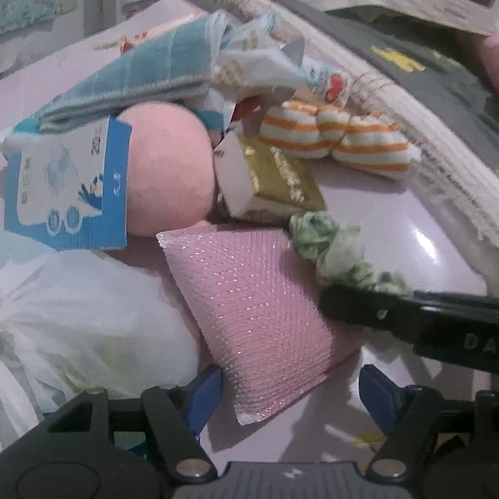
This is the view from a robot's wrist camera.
[request] If you counted objects on each side of the photo's vertical midline, which side's count, left or right, would leave out the striped towel roll?
[reply] Left.
[request] With pixel x increasing to the right, is the image centre's x minus the striped towel roll's x-coordinate negative or positive?
[reply] Negative.
